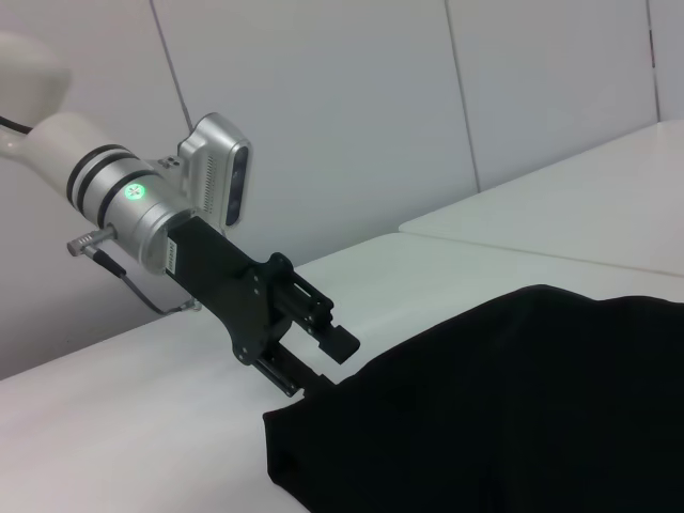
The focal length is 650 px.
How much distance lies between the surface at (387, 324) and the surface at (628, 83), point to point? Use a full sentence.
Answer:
The 3D distance between the surface at (387, 324) and the surface at (628, 83) comes to 75 cm.
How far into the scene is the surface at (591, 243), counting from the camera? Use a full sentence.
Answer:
Along the camera's viewing axis, the surface at (591, 243) is 64 cm out.
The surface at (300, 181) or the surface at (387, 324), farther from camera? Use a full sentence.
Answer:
From the camera's viewpoint, the farther of the surface at (300, 181) and the surface at (387, 324) is the surface at (300, 181).
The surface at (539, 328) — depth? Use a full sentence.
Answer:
The surface at (539, 328) appears at a camera distance of 48 cm.
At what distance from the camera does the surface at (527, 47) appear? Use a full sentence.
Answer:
The z-distance from the camera to the surface at (527, 47) is 97 cm.
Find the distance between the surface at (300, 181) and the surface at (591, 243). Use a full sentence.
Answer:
A string stretched from the surface at (300, 181) to the surface at (591, 243) would measure 39 cm.
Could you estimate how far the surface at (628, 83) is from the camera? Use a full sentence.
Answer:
The z-distance from the camera to the surface at (628, 83) is 108 cm.
